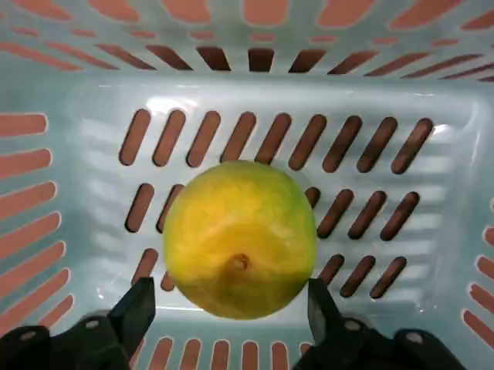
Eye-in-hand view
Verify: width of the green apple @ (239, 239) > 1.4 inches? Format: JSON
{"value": true}
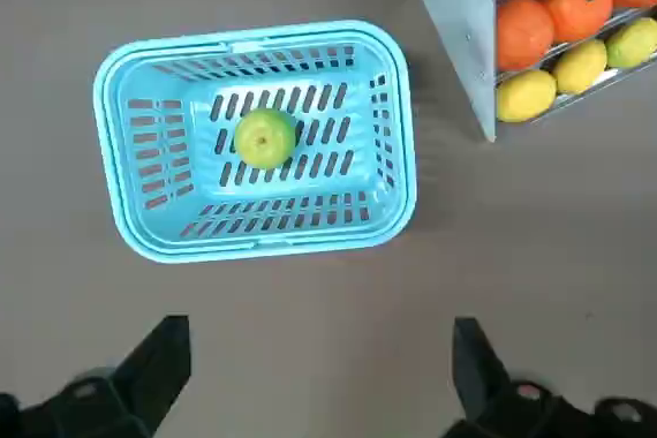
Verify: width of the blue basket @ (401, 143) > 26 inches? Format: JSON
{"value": false}
